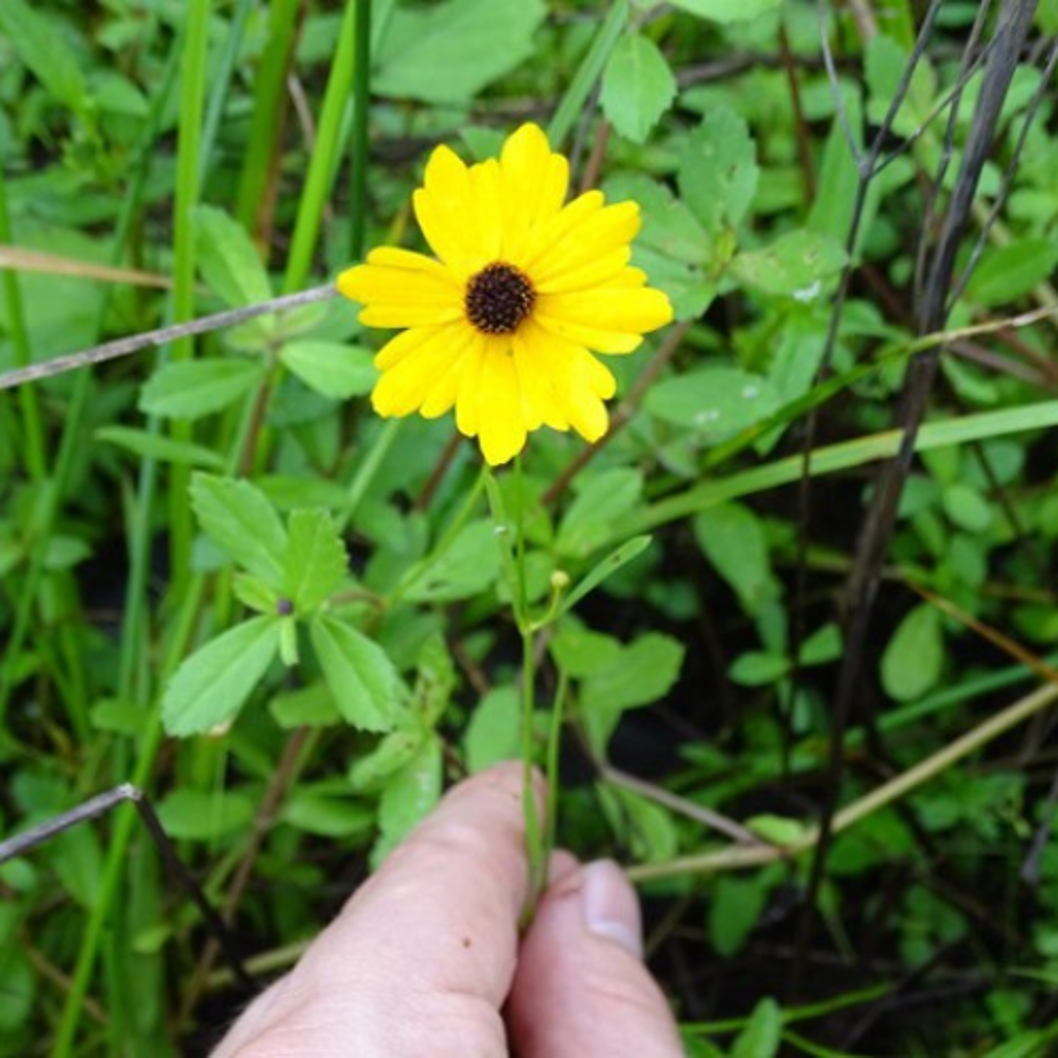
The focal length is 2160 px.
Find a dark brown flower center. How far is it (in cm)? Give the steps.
Position in the image: (498, 299)
Opposite edges: (481, 331), (515, 267)
Size in the image = √((515 − 481)² + (331 − 267)²) = 72 px
True size ≈ 1.1 cm
Depth = focal length × true size / size in the image = 2160 × 1.1 / 72 = 33.0 cm
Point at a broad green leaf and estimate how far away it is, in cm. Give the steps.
Position in the image: (714, 400)
Opposite edges: (644, 400), (777, 400)
Size in the image = 777 − 644 = 133 px
True size ≈ 2.6 cm
Depth = focal length × true size / size in the image = 2160 × 2.6 / 133 = 42.2 cm
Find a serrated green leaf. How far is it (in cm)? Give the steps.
Position in the image: (159, 447)
Opposite edges: (96, 430), (223, 462)
Size in the image = √((223 − 96)² + (462 − 430)²) = 131 px
True size ≈ 2.6 cm
Depth = focal length × true size / size in the image = 2160 × 2.6 / 131 = 42.9 cm
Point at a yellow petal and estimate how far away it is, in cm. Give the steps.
Position in the image: (610, 307)
Opposite edges: (538, 305), (671, 312)
Size in the image = √((671 − 538)² + (312 − 305)²) = 133 px
True size ≈ 2.1 cm
Depth = focal length × true size / size in the image = 2160 × 2.1 / 133 = 34.1 cm
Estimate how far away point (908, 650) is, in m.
0.51
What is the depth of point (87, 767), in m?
0.49
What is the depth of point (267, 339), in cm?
42.3
